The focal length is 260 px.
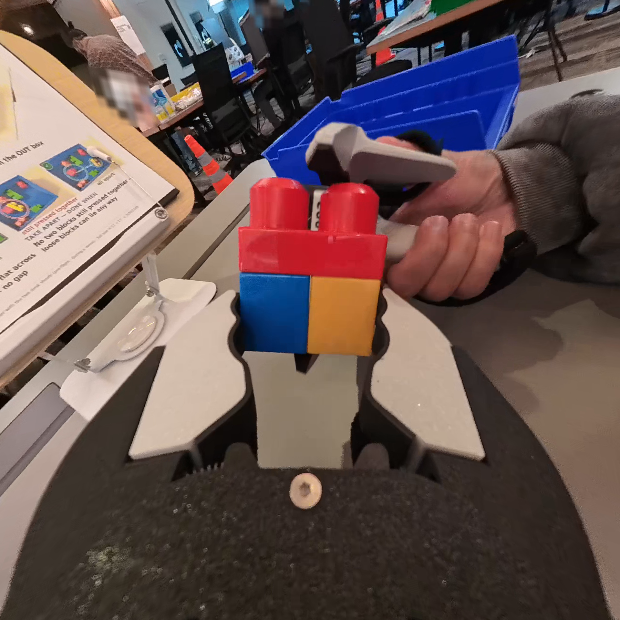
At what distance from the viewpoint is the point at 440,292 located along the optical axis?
0.165 metres

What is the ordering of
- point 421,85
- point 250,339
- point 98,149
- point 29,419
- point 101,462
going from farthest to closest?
1. point 421,85
2. point 29,419
3. point 98,149
4. point 250,339
5. point 101,462

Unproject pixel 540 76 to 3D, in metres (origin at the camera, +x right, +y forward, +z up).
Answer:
(1.742, 1.964, 1.764)

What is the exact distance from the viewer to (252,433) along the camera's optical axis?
7.8 cm

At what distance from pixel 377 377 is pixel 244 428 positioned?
4.1cm

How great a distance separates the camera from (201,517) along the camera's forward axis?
0.149 ft

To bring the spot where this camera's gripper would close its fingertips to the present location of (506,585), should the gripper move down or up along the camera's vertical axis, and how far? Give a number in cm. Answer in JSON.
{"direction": "down", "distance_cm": 5.1}

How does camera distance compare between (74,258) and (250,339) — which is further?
(74,258)

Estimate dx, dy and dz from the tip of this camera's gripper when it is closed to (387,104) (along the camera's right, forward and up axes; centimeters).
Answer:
(12.9, 28.6, 33.0)

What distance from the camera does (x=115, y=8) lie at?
3934 millimetres

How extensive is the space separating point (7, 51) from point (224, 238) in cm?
30.2

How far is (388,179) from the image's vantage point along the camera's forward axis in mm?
136

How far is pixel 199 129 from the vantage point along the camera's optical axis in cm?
259.0

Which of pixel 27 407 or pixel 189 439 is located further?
pixel 27 407

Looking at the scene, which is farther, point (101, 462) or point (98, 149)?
point (98, 149)

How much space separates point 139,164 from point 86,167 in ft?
0.163

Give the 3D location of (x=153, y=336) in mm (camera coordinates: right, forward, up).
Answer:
(-216, 359, -37)

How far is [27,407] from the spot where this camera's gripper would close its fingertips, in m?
0.493

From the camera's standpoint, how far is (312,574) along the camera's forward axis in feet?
0.130

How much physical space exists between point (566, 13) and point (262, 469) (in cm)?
457.7

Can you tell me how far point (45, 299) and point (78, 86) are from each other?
23.8cm

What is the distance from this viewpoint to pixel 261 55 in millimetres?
2423

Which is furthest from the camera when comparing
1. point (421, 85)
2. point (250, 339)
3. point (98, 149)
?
point (421, 85)

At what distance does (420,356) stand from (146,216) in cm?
30.1

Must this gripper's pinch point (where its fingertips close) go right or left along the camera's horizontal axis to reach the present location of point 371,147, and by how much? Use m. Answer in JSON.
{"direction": "right", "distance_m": 0.027}

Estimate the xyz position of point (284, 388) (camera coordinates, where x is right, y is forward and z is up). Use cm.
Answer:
(-2.3, 24.2, -7.4)

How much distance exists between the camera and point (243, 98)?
2899mm
